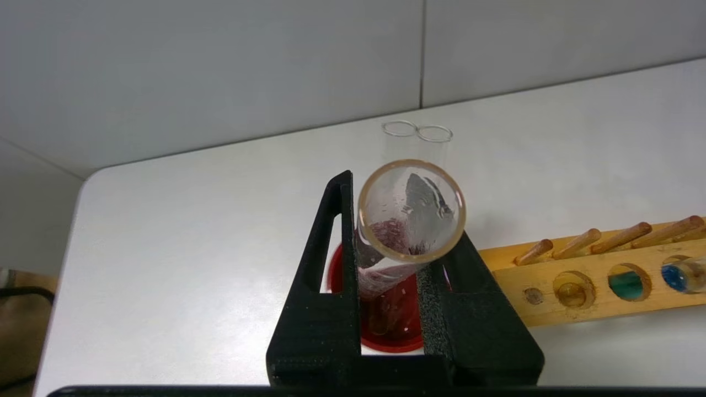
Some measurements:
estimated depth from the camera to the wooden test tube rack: 210 millimetres
